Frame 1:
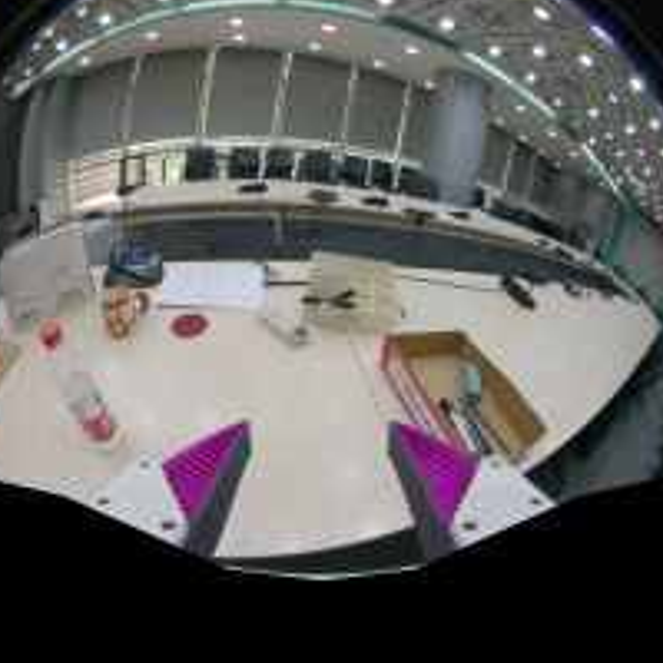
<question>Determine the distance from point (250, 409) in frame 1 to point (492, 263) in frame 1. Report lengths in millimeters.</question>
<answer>3698 millimetres</answer>
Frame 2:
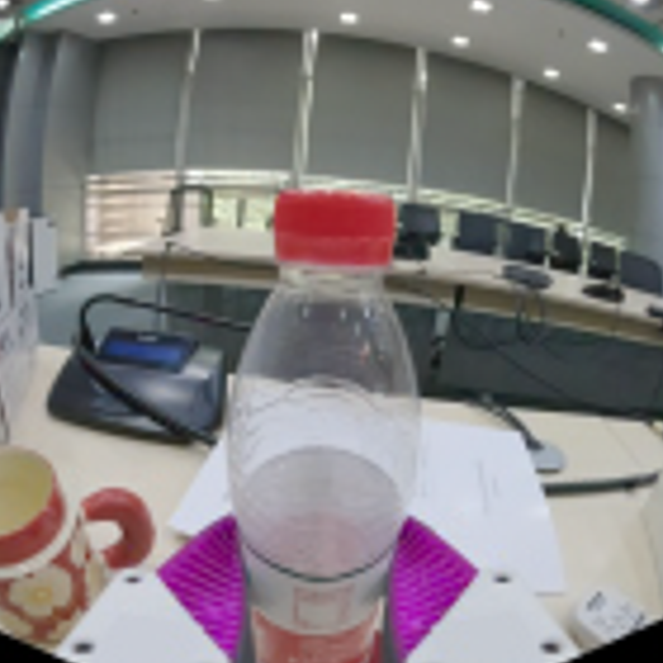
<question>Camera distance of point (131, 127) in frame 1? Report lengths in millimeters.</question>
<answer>2992 millimetres</answer>
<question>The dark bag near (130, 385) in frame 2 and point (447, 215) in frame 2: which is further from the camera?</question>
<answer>point (447, 215) in frame 2</answer>
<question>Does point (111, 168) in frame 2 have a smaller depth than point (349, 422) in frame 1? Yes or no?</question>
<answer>no</answer>
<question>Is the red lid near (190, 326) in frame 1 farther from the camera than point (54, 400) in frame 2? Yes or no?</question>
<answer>yes</answer>
